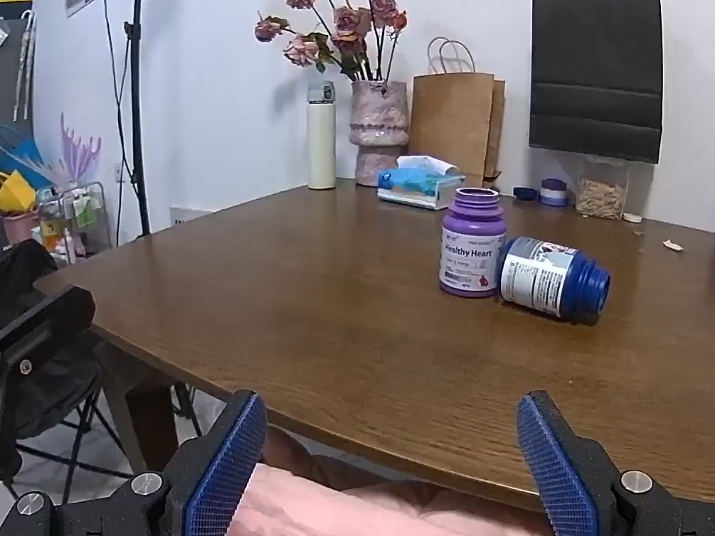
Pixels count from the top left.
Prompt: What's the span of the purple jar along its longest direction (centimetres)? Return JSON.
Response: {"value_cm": 10.4}

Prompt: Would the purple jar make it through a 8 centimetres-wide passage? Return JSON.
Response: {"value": true}

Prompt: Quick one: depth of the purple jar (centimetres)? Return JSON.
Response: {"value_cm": 40.1}

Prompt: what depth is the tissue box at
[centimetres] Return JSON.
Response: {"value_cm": 75.9}

